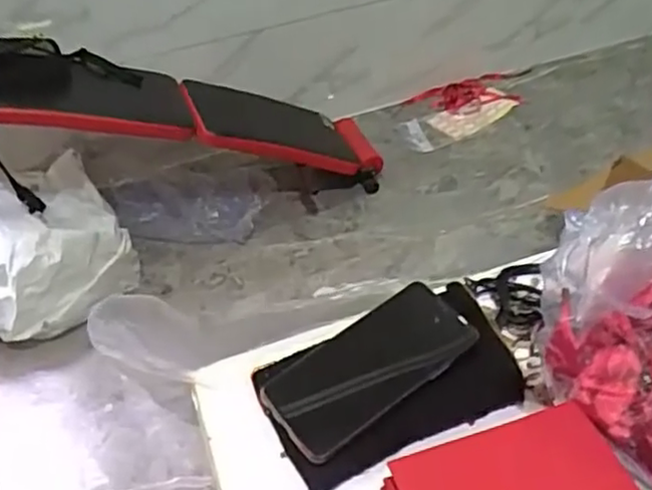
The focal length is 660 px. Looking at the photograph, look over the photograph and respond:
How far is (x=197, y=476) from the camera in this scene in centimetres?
135.0

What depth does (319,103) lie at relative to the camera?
2.084m

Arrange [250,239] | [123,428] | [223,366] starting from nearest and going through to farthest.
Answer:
[223,366] → [123,428] → [250,239]

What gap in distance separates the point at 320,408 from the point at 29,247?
1.287 metres

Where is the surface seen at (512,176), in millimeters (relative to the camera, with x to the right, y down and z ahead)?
(537, -198, 1913)

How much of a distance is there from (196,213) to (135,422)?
0.624 meters

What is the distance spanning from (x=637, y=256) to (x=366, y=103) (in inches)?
70.19

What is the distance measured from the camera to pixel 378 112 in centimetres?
211.6

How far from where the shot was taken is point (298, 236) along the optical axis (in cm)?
178.4

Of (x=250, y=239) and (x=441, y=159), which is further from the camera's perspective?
(x=441, y=159)

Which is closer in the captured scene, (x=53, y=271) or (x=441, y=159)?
(x=53, y=271)

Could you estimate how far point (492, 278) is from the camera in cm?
59.3

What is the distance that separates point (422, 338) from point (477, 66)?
6.273ft

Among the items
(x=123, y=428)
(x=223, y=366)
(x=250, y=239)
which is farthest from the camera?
(x=250, y=239)

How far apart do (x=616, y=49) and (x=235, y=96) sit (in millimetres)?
1229

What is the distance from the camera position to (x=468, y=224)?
5.629 feet

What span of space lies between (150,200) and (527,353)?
1.597 m

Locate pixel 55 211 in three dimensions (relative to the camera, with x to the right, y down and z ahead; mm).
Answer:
(-678, -84, 1662)

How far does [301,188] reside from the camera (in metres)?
1.858

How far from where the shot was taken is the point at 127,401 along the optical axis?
1.492 m

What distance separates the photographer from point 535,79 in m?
2.093

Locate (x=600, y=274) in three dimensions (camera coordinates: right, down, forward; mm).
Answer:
(169, 18, 407)
